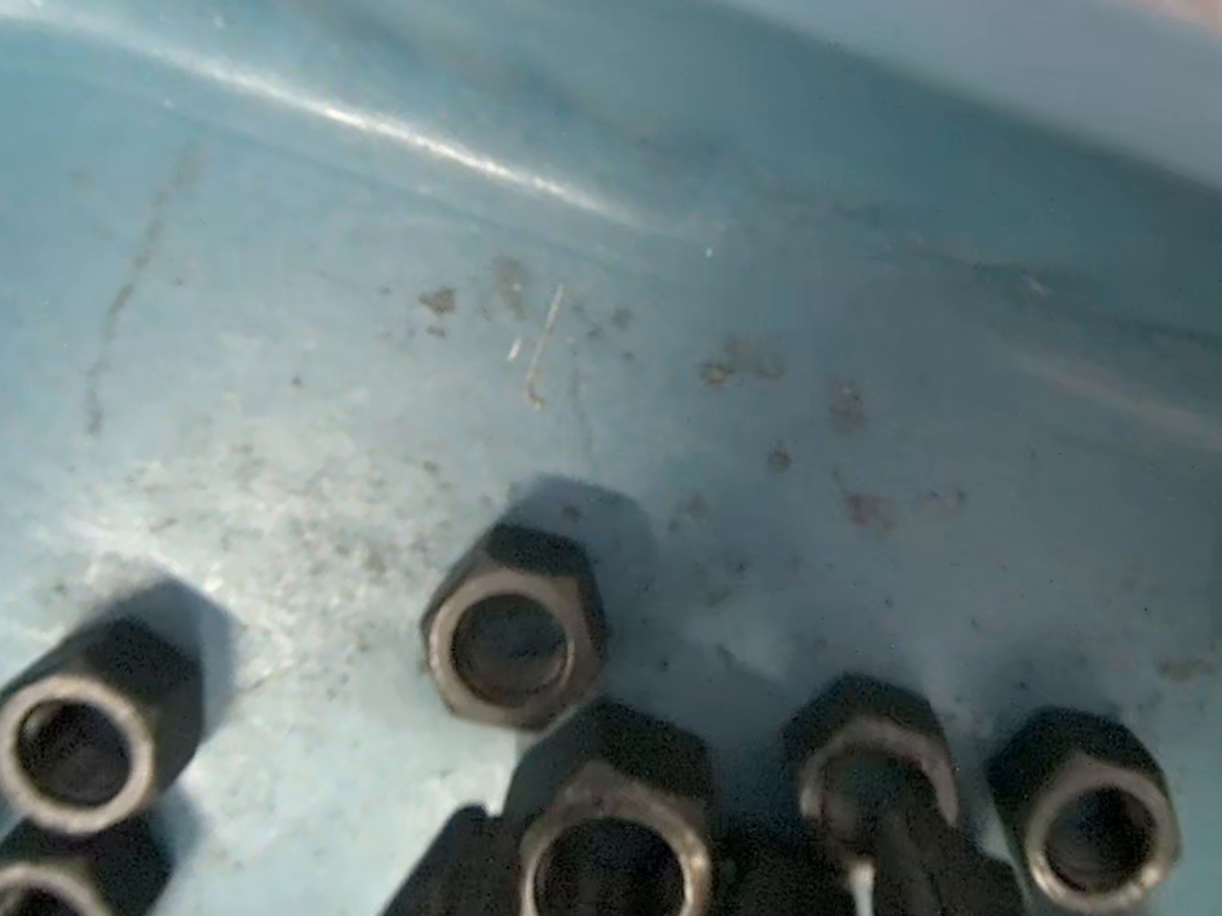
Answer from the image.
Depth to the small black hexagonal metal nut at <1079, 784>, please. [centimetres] About 10.2 centimetres.
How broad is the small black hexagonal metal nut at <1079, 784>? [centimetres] Looks like 1.7 centimetres.
